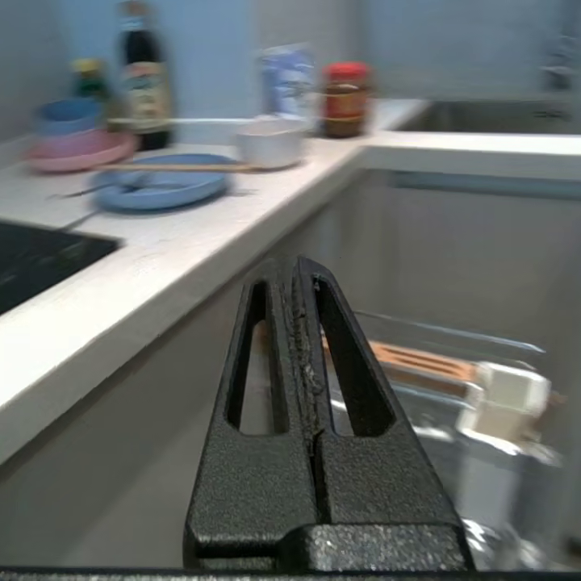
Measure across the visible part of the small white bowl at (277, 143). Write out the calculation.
True size ≈ 9.7 cm
Edges: (236, 143), (303, 143)
Size in the image = 303 − 236 = 67 px
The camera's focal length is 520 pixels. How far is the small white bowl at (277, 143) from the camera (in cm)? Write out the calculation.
Depth = focal length × true size / size in the image = 520 × 9.7 / 67 = 75.3 cm
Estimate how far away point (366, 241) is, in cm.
94.7
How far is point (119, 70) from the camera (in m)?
0.99
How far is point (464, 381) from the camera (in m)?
0.71
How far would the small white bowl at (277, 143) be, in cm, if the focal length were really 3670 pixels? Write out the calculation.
Depth = focal length × true size / size in the image = 3670 × 9.7 / 67 = 531.3 cm
